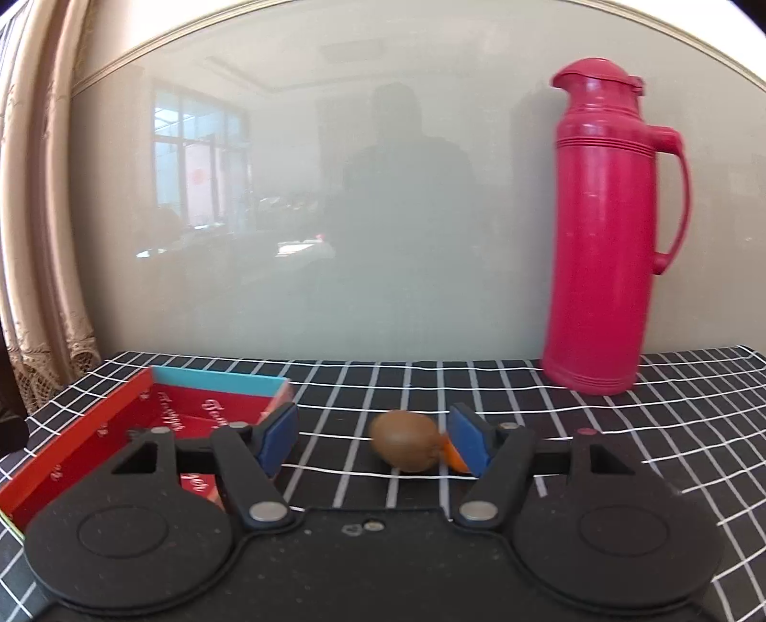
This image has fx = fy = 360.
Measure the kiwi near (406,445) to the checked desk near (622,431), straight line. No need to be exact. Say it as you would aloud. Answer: nine inches
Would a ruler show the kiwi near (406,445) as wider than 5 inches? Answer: no
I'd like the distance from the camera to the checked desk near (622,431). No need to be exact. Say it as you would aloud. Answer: eleven inches
